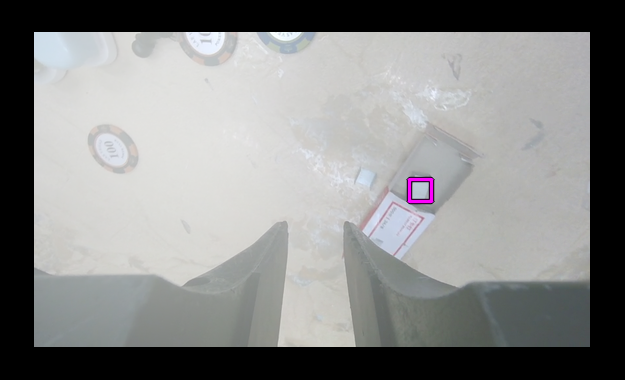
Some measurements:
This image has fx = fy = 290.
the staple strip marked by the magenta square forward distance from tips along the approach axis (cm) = 5.3
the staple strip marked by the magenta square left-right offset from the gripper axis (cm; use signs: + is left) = -7.3
